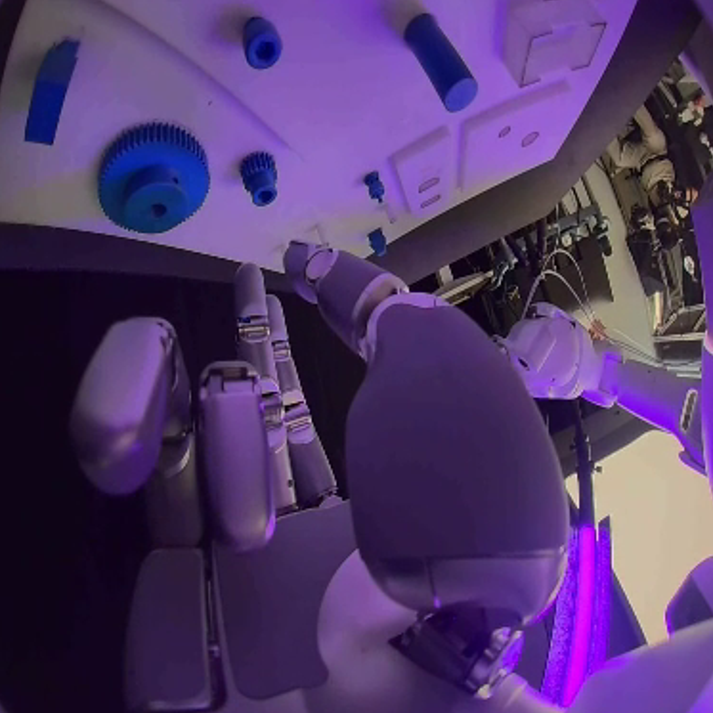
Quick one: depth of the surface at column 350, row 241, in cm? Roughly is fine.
31 centimetres
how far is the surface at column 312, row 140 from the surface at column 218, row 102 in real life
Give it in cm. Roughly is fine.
7 centimetres
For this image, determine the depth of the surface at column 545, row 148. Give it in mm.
225 millimetres
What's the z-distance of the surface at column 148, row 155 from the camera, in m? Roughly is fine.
0.08 metres
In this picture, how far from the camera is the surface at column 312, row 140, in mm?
143 millimetres
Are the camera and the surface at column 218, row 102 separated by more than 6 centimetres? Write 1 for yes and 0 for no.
1
